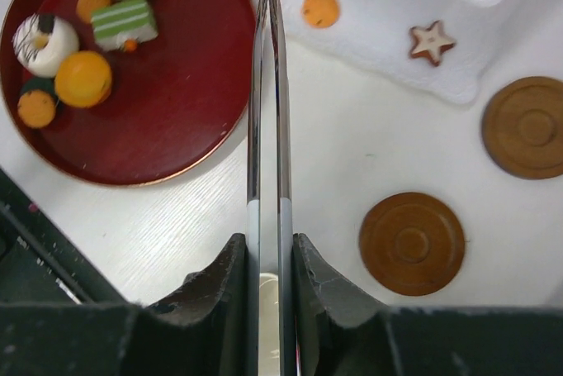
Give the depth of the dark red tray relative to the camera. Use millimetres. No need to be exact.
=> I'd say 409 mm.
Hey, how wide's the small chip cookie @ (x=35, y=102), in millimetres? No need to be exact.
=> Around 44 mm, I'd say.
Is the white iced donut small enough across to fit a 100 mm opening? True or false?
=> true
